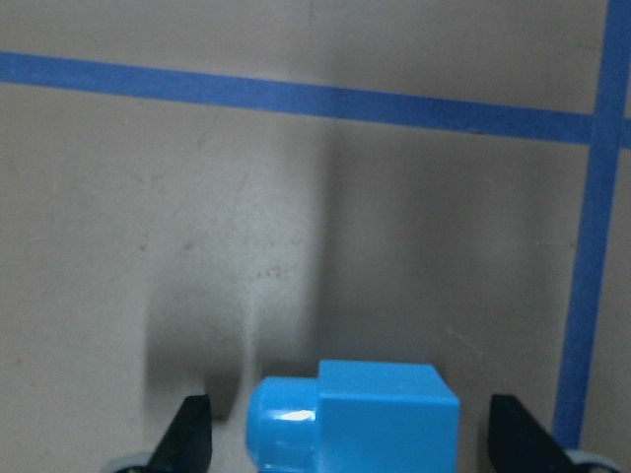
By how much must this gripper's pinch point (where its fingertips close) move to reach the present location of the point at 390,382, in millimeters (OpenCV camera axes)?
(8, -17, -33)

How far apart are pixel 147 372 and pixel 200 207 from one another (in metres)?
0.058

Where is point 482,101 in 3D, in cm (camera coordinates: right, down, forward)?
(5.4, -4.5, 14.9)

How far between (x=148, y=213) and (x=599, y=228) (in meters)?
0.149

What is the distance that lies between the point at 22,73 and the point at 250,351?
117 millimetres

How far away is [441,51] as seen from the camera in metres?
0.148

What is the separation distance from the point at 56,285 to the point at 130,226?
0.103ft

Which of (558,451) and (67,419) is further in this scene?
(67,419)

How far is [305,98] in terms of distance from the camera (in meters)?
0.148

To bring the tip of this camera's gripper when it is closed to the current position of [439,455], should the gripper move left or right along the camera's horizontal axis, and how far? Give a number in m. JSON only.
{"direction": "right", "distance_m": 0.019}

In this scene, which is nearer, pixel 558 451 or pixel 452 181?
pixel 558 451

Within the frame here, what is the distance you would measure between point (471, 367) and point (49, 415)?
142mm

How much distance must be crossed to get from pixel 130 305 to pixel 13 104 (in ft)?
0.248

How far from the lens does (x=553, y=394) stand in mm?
154

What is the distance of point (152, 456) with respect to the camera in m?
0.112

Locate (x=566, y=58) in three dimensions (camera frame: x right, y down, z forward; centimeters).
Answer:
(8.1, -5.9, 14.9)

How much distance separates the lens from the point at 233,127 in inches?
5.85

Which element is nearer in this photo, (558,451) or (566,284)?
(558,451)

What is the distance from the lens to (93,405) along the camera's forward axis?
152 mm

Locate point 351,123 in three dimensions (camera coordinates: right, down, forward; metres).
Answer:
(0.011, -0.037, 0.149)

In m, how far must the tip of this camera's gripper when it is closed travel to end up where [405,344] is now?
0.029

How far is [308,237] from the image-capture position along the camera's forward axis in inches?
5.92

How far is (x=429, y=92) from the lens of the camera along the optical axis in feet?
0.488

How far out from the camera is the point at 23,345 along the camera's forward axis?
0.496 ft
